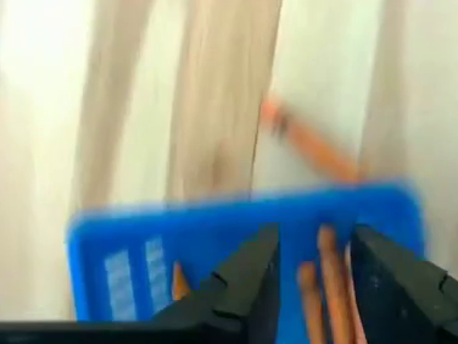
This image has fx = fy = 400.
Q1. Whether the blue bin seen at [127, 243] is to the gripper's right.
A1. No

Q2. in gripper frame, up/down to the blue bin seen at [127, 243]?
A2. Down by 20 mm

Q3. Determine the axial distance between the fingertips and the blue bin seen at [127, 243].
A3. 33 mm

